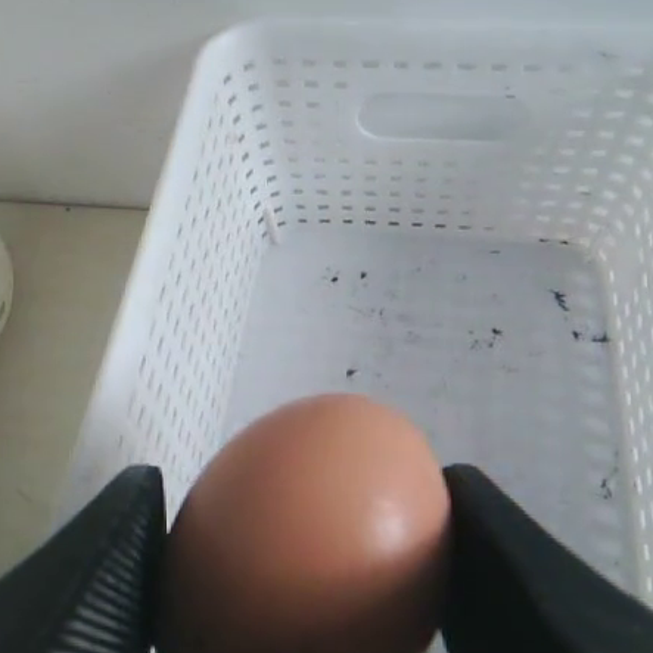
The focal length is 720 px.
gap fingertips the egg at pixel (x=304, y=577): 1.2 in
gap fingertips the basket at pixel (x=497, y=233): 7.1 in
